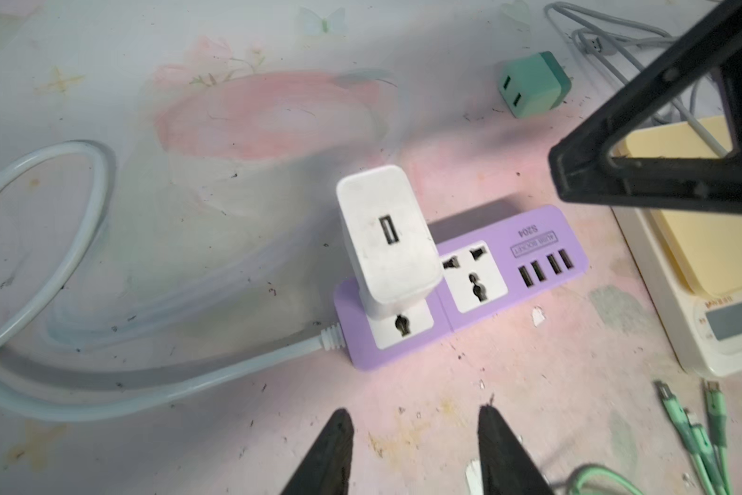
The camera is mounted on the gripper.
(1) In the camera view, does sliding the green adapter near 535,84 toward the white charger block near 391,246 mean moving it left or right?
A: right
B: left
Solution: B
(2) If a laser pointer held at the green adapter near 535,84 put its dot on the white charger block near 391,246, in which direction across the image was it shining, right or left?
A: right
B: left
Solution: B
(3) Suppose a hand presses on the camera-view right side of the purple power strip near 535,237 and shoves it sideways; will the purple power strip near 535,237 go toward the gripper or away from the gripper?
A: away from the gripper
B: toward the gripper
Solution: B
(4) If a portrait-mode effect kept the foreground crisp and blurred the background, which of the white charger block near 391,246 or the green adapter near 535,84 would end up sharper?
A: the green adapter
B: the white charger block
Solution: B
